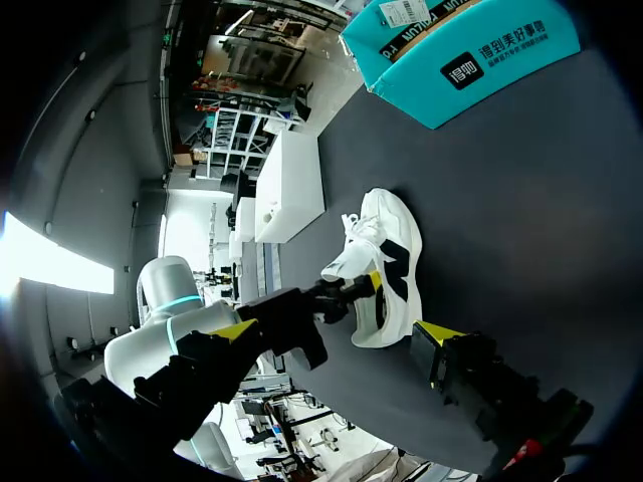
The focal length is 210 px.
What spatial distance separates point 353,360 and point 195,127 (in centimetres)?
367.7

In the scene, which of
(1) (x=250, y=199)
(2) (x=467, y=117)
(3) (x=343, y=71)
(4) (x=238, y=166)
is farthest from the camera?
(4) (x=238, y=166)

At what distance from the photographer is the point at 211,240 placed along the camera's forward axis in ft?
11.770

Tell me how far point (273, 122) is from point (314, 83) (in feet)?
3.114

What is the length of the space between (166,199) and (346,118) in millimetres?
5275

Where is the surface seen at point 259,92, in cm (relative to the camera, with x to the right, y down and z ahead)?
(-123.5, -247.9, 255.5)

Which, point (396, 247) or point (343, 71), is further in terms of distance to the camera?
point (343, 71)

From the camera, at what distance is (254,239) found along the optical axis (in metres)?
1.650

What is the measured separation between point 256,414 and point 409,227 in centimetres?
234.9

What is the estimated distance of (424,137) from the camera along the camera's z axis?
13.08 inches

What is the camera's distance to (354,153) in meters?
0.520

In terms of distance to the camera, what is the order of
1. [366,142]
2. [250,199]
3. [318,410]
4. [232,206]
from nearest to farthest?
[366,142], [250,199], [318,410], [232,206]

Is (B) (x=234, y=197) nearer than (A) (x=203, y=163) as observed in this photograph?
Yes

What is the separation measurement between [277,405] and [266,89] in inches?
249.42

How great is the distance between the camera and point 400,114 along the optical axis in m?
0.378

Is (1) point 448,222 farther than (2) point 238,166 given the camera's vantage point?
No

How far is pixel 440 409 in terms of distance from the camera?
10.51 inches

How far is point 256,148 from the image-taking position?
3.876 m

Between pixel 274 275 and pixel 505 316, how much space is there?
1.041m

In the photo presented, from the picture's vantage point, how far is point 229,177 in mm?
4034

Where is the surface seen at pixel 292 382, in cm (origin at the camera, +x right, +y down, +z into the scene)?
(-47.1, 145.3, 190.5)

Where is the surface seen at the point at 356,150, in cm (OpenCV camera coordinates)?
(5.1, -25.5, 51.1)

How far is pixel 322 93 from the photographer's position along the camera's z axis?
2462 mm
